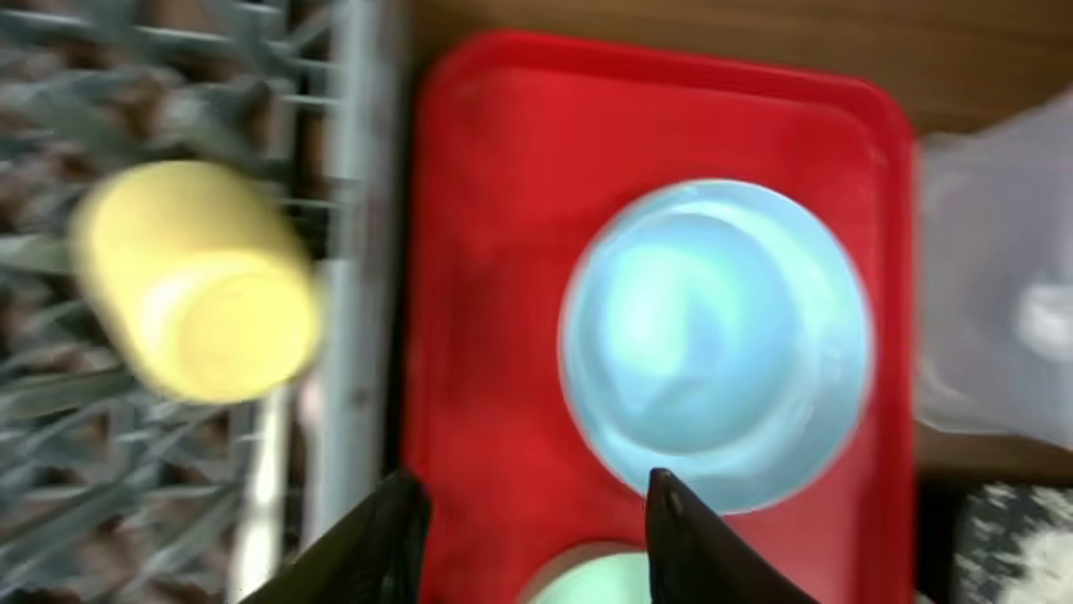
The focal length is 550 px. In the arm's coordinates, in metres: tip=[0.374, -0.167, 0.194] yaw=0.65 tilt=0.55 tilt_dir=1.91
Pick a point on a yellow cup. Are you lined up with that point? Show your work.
Yellow cup: at (191, 260)
Where the gripper would land: (467, 388)
Offset right in the picture ≈ -0.092 m
Offset up in the picture ≈ 0.050 m
Picture right, in the arm's axes = (cos(yaw), sin(yaw)) = (cos(0.65), sin(0.65)) = (0.796, 0.605)
Picture up, in the arm's axes = (-sin(yaw), cos(yaw)) = (-0.605, 0.796)
Move = offset right × picture right + offset up × picture up = -0.092 × (0.796, 0.605) + 0.050 × (-0.605, 0.796) = (-0.103, -0.016) m
Target = tip + move = (0.374, -0.167) + (-0.103, -0.016) = (0.271, -0.183) m
Distance to move = √((-0.103)² + (-0.016)²) = 0.104 m
Lined up (within 0.02 m)? 0.104 ≥ 0.02, so no
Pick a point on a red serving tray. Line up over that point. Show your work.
Red serving tray: at (567, 123)
Where the gripper would land: (467, 388)
Offset right in the picture ≈ 0.053 m
Offset up in the picture ≈ 0.149 m
Picture right, in the arm's axes = (cos(yaw), sin(yaw)) = (cos(0.65), sin(0.65)) = (0.796, 0.605)
Picture up, in the arm's axes = (-sin(yaw), cos(yaw)) = (-0.605, 0.796)
Move = offset right × picture right + offset up × picture up = 0.053 × (0.796, 0.605) + 0.149 × (-0.605, 0.796) = (-0.048, 0.151) m
Target = tip + move = (0.374, -0.167) + (-0.048, 0.151) = (0.326, -0.016) m
Distance to move = √((-0.048)² + 0.151²) = 0.158 m
Lined up already (within 0.02 m)? 0.158 ≥ 0.02, so no
